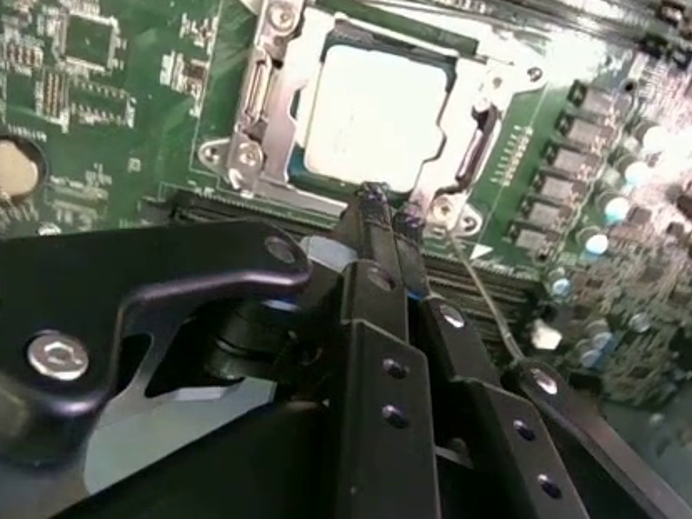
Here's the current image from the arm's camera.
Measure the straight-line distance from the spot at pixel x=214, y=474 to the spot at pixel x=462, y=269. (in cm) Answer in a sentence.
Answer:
The distance of the spot at pixel x=214, y=474 from the spot at pixel x=462, y=269 is about 18.8 centimeters.
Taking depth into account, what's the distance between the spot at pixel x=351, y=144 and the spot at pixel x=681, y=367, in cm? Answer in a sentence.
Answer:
A string stretched from the spot at pixel x=351, y=144 to the spot at pixel x=681, y=367 would measure 16.0 centimeters.
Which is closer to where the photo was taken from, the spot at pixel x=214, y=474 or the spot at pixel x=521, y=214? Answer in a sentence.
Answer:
Of the spot at pixel x=214, y=474 and the spot at pixel x=521, y=214, the lower depth value goes to the spot at pixel x=214, y=474.
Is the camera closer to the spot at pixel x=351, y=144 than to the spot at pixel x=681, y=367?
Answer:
Yes.
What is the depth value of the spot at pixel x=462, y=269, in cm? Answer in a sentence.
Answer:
The camera is separated from the spot at pixel x=462, y=269 by 24.8 centimeters.
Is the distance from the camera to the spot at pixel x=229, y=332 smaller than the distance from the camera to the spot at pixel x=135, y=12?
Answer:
Yes.
